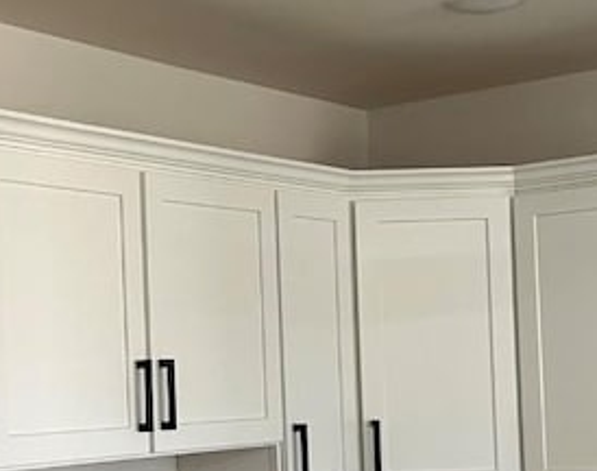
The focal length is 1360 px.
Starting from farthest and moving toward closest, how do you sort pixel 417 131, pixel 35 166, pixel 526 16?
pixel 417 131
pixel 526 16
pixel 35 166

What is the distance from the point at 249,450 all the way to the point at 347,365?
14.0 inches

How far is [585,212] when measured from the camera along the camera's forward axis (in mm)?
3439

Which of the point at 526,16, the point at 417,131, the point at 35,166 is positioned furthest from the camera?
the point at 417,131

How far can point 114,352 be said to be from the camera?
109 inches

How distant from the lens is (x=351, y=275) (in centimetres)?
346

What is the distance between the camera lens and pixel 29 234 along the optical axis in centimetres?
260

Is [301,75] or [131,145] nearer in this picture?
[131,145]

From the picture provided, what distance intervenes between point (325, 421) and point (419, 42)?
37.8 inches

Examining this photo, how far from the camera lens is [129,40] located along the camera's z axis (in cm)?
323

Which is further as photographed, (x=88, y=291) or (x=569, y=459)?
(x=569, y=459)

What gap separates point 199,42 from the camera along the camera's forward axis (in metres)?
3.27

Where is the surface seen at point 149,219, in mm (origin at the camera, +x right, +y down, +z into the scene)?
(-315, -35, 2873)

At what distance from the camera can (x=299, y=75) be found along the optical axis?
3698 mm

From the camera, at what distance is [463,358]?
138 inches

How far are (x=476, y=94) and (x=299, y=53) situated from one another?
78 centimetres

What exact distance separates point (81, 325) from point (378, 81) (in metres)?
1.45

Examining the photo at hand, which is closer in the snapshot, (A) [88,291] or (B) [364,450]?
(A) [88,291]

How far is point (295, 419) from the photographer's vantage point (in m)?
3.24

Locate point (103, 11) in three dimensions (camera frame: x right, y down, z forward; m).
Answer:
(-0.42, -0.48, 2.97)

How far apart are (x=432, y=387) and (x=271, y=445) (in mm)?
502

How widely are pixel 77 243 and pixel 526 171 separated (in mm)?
1317

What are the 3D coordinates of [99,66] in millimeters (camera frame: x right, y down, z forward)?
(-479, -405, 3274)
